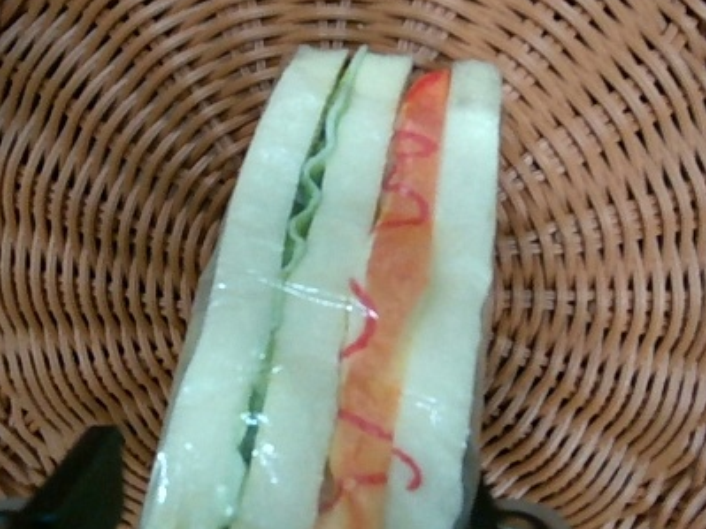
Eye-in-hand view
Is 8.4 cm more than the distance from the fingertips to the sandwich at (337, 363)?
Yep.
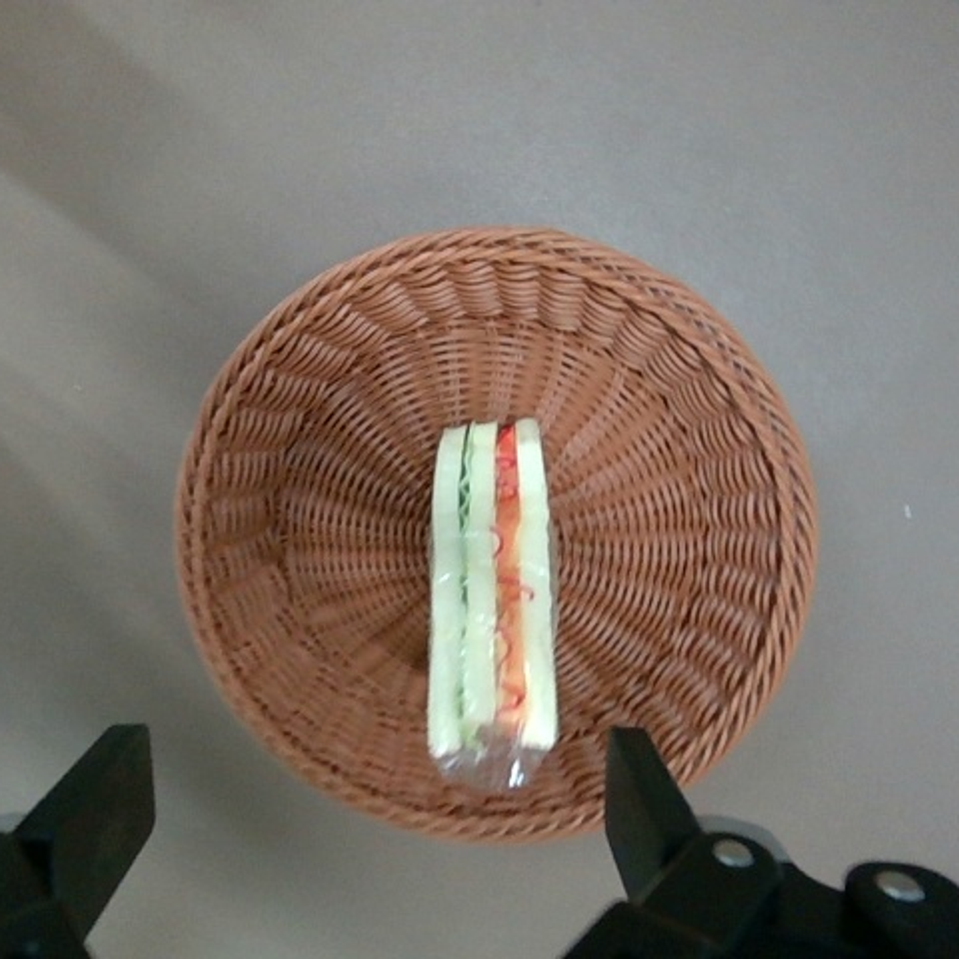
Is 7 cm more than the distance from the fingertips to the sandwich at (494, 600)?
Nope.
